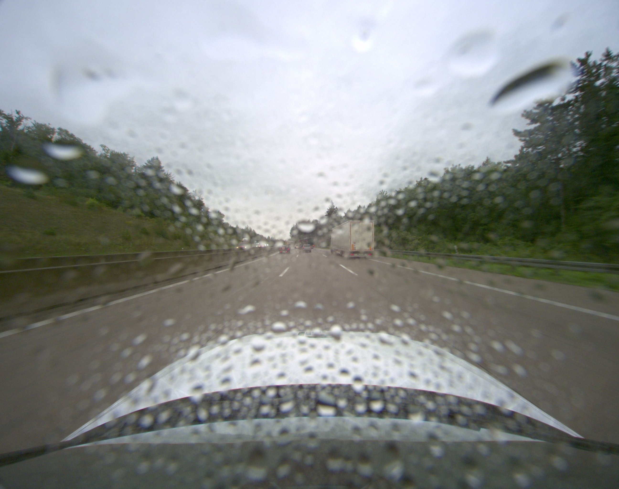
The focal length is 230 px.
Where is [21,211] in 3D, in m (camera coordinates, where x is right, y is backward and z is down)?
(-37.24, -29.48, -4.03)

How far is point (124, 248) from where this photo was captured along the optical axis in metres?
38.2

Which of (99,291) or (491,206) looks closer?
(99,291)

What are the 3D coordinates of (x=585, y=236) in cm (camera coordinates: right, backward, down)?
(1492, -1270, -36)

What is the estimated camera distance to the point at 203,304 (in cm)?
612

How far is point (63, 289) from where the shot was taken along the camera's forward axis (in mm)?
6263

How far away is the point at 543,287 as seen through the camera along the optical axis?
7.67 metres

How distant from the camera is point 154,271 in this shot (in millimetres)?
9885

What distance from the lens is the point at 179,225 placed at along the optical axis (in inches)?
2713

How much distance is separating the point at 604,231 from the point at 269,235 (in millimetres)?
34851

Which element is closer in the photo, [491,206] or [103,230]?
[491,206]

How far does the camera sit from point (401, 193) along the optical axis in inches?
2370

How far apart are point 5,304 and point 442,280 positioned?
1279 cm

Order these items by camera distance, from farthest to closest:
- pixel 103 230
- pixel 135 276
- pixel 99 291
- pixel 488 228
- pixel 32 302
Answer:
pixel 103 230 → pixel 488 228 → pixel 135 276 → pixel 99 291 → pixel 32 302

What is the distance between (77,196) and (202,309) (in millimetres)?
75600

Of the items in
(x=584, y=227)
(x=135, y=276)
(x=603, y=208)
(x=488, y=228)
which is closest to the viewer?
(x=135, y=276)

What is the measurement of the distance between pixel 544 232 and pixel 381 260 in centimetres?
1714

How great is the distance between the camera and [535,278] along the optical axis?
9.50m

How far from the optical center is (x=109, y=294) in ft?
24.6

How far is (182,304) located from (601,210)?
767 inches

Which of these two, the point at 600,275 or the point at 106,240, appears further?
the point at 106,240

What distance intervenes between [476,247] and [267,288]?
24.1m

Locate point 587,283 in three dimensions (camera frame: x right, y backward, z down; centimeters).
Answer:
(945, -799, 137)
